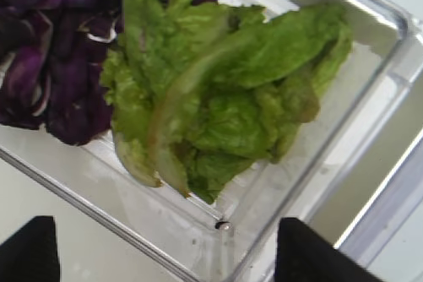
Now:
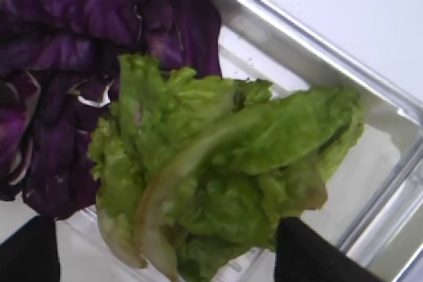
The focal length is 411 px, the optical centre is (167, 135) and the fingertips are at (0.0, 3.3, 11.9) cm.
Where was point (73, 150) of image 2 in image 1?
[87, 82]
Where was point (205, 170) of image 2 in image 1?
[206, 88]
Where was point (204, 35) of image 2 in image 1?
out of view
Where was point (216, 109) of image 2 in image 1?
[213, 32]
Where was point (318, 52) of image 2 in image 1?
out of view
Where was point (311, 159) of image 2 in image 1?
[304, 74]
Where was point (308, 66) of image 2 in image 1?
out of view
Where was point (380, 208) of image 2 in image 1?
[360, 109]
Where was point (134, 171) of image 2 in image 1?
[143, 97]
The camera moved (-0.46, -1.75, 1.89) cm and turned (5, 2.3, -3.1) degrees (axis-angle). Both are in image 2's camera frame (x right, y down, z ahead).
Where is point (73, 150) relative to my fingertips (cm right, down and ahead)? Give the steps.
Match in image 1: (87, 82)
Lens distortion: small
Without the rotation = (87, 82) rotated by (-5, -2.3, 3.1) degrees = (72, 113)
Shift in y = 113 - 150 = -37 px
Pixels from centre = 113 - 135 = -22 px
Depth = (focal length × move down - pixels from centre × move ahead) / shift = (411 × (-1.75) - (-22) × 1.89) / (-37) = (-719.25 - (-41.58)) / (-37) = -677.67 / (-37) = 18.3 cm
Right of the camera = (x - centre x) × depth / focal length = (73 - 167) × 18.3 / 411 = -4.2 cm
Down from the camera = (y - centre y) × depth / focal length = (150 - 135) × 18.3 / 411 = 0.7 cm
Offset = (right, down, depth) - fingertips = (-4.2, 0.7, 18.3) - (0.0, 3.3, 11.9) = (-4.2, -2.6, 6.4) cm
Is that point where the fingertips would close? no
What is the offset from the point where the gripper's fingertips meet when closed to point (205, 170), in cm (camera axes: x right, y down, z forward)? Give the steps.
Match in image 1: (206, 88)
Lens distortion: small
Without the rotation = (206, 88) rotated by (-5, -2.3, 3.1) degrees = (191, 126)
Shift in y = 126 - 170 = -44 px
Pixels from centre = 126 - 135 = -9 px
Depth = (focal length × move down - pixels from centre × move ahead) / shift = (411 × (-1.75) - (-9) × 1.89) / (-44) = (-719.25 - (-17.01)) / (-44) = -702.24 / (-44) = 16.0 cm
Right of the camera = (x - centre x) × depth / focal length = (205 - 167) × 16.0 / 411 = 1.5 cm
Down from the camera = (y - centre y) × depth / focal length = (170 - 135) × 16.0 / 411 = 1.4 cm
Offset = (right, down, depth) - fingertips = (1.5, 1.4, 16.0) - (0.0, 3.3, 11.9) = (1.5, -1.9, 4.1) cm
Is that point where the fingertips would close? no
